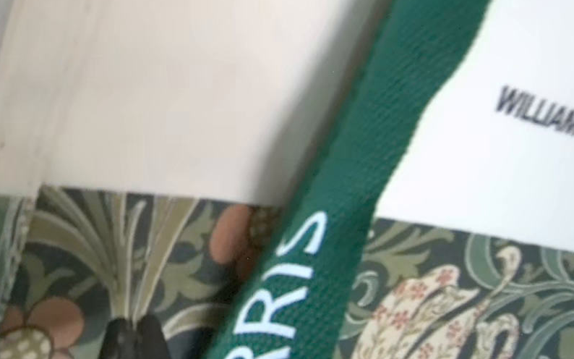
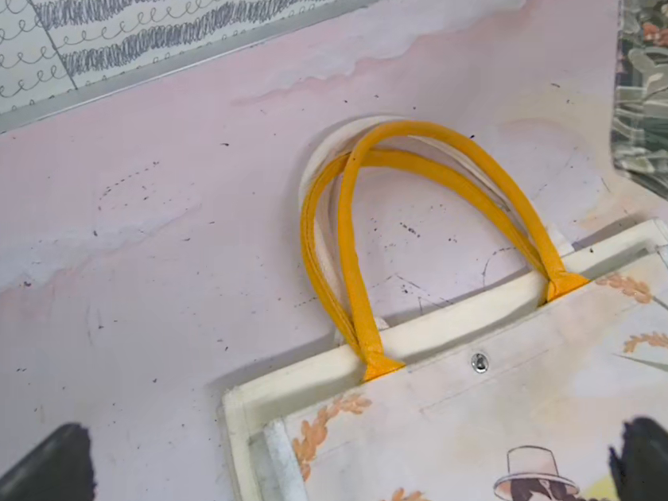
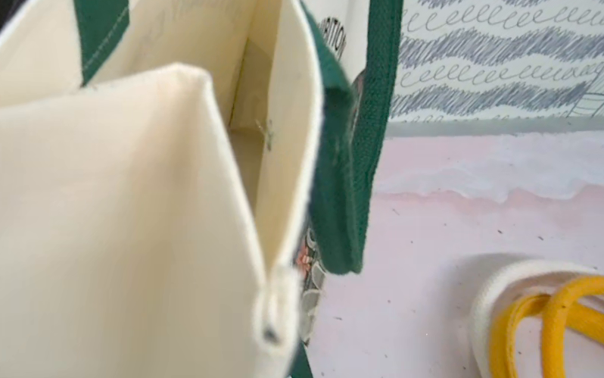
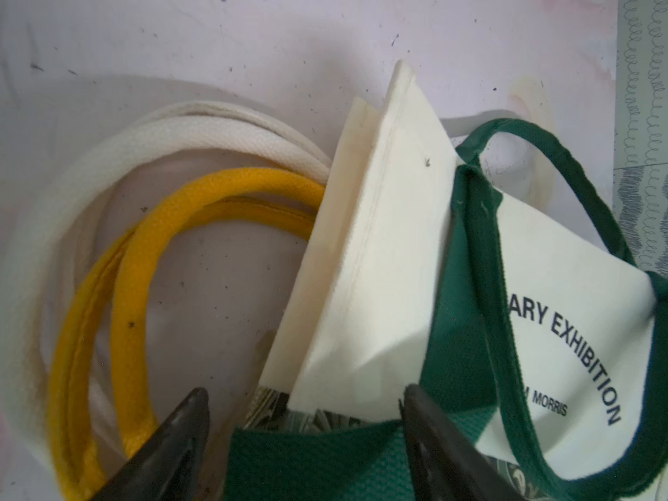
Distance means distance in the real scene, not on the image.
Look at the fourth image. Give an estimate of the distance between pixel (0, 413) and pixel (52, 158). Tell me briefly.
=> 3.6 inches
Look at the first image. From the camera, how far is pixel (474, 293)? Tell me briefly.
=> Roughly 7.3 inches from the viewpoint.
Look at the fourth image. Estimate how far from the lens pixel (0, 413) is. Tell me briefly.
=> Close to 3.7 inches.
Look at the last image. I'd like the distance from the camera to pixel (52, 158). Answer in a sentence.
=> Its depth is about 3.8 inches.
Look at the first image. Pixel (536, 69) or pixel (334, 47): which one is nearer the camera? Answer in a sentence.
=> Pixel (334, 47) is nearer the lens.
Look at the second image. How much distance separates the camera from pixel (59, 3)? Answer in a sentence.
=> Its depth is about 18.0 inches.
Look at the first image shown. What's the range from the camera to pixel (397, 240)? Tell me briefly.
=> 6.1 inches.
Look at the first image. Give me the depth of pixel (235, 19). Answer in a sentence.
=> I'd say 3.7 inches.
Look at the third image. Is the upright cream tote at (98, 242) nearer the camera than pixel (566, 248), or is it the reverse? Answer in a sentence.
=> That would be the upright cream tote at (98, 242).
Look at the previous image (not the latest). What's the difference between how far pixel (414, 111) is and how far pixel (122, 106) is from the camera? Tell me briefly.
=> 18.4 inches behind.
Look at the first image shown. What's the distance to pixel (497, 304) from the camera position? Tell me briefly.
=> Roughly 7.6 inches from the viewpoint.
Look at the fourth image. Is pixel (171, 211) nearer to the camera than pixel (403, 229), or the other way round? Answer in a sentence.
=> Pixel (171, 211) is in front.
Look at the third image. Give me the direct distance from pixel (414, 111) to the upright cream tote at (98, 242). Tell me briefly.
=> Roughly 18.9 inches.
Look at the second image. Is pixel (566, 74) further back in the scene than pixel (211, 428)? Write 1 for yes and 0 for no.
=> 1
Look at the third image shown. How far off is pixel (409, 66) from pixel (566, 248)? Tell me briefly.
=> Around 7.4 inches, point to point.
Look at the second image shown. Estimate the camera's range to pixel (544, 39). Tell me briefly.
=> 21.3 inches.
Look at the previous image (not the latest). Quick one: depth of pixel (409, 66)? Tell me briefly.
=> 20.3 inches.
